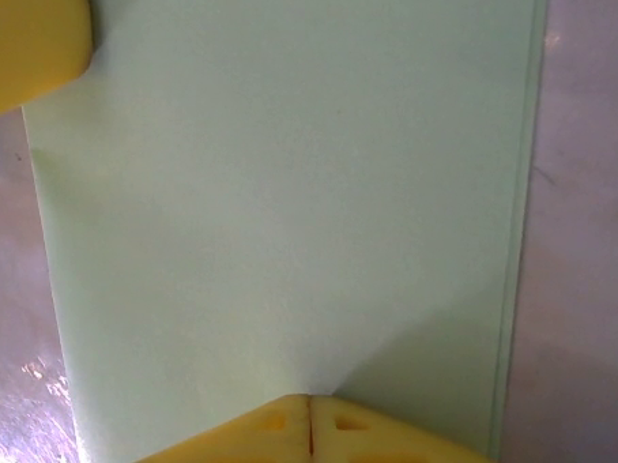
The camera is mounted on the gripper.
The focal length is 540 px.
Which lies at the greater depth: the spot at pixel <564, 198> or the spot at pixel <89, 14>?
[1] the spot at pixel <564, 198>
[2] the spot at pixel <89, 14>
2
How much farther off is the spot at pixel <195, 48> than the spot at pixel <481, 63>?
21 millimeters.
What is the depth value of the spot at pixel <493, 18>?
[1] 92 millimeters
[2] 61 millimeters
2
